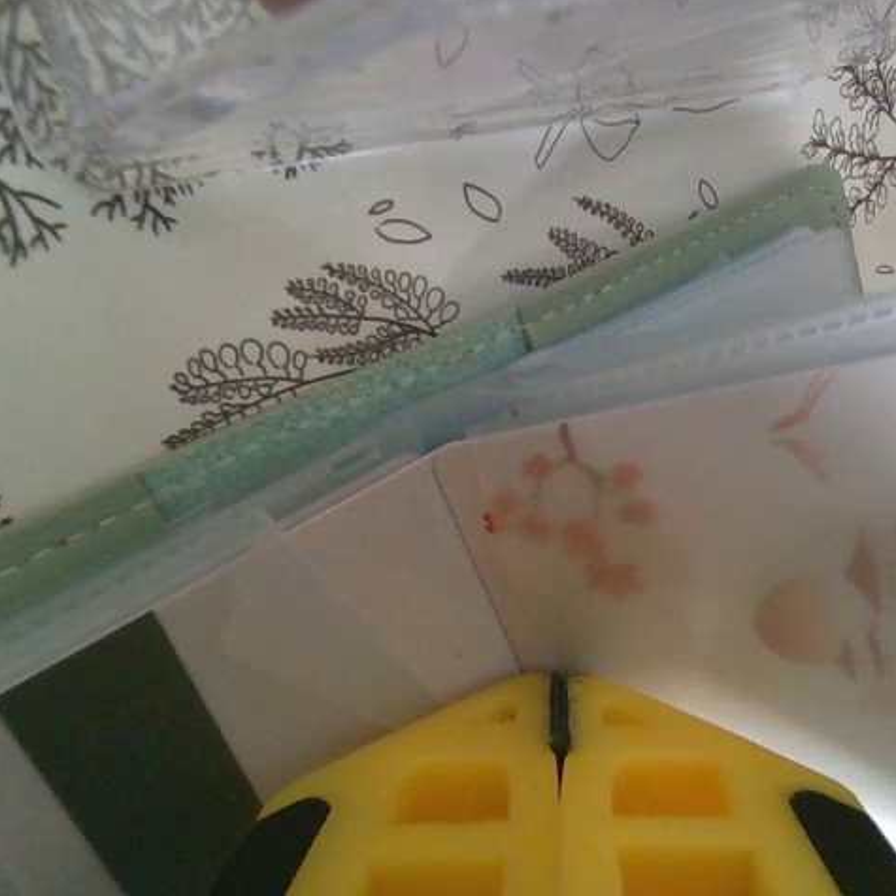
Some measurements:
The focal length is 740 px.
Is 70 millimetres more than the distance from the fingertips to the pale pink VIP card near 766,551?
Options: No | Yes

Yes

